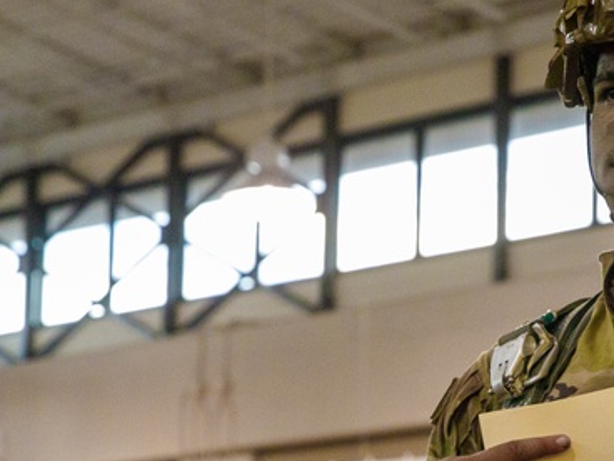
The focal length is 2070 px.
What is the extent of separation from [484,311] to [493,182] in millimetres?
1975

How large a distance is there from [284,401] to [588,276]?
14.8ft

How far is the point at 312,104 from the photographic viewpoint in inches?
915

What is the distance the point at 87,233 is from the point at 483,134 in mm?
5934

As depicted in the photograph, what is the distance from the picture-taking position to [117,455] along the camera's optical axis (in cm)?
2319

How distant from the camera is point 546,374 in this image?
2882mm

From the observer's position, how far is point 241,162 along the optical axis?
23840mm

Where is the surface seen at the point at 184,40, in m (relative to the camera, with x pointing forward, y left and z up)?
(23.13, 1.37, 2.11)

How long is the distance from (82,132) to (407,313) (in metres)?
6.47

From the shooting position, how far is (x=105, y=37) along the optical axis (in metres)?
23.1

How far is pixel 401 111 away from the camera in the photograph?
22.5 metres

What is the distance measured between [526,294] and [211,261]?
5414mm

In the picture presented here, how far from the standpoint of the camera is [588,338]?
2.91 m

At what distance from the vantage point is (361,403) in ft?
69.1

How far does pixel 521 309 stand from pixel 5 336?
856cm

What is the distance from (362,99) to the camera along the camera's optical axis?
22912 mm

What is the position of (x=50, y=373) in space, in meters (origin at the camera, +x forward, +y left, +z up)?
(24.10, 2.98, -1.66)

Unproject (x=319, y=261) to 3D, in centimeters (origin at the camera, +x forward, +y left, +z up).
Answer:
(2284, -14, -34)
